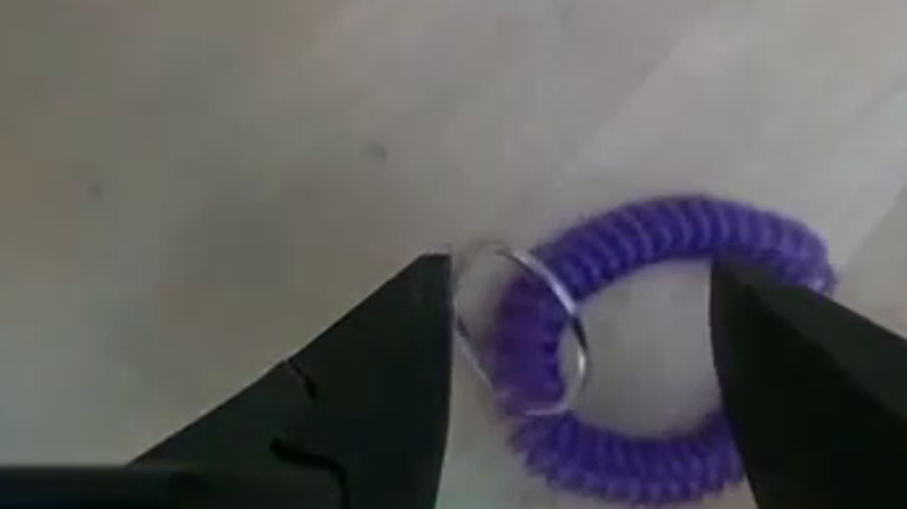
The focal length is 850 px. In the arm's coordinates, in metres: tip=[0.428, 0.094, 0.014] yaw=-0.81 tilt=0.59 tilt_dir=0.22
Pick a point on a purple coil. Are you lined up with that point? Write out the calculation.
Purple coil: pixel (665, 348)
Where the gripper would land: (537, 280)
Error right in the picture ≈ 0.021 m
Error up in the picture ≈ -0.010 m
Picture right, in the arm's axes = (cos(yaw), sin(yaw)) = (cos(-0.81), sin(-0.81)) = (0.689, -0.724)
Picture up, in the arm's axes = (-sin(yaw), cos(yaw)) = (0.724, 0.689)
Move = error right × picture right + error up × picture up = 0.021 × (0.689, -0.724) + (-0.010) × (0.724, 0.689) = (0.007, -0.022) m
Goal = tip + move = (0.428, 0.094) + (0.007, -0.022) = (0.435, 0.072) m
Length of the move = √(0.007² + (-0.022)²) = 0.023 m
Lined up (within 0.02 m)? 0.023 ≥ 0.02, so no
